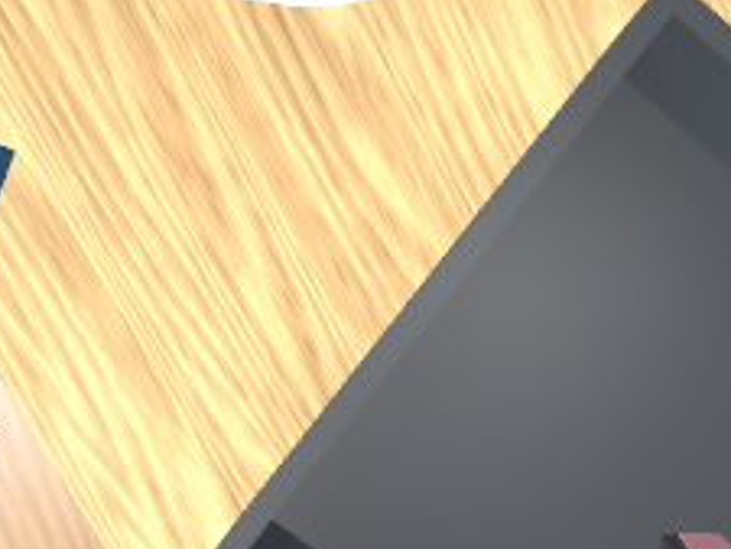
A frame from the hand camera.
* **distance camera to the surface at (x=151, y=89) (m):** 0.215
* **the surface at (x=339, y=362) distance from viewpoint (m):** 0.214
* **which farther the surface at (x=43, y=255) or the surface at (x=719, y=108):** surface at (x=43, y=255)
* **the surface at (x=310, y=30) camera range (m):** 0.210
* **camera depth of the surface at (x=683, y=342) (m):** 0.200
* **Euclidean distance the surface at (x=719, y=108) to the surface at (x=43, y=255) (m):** 0.163
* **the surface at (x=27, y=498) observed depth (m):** 0.228
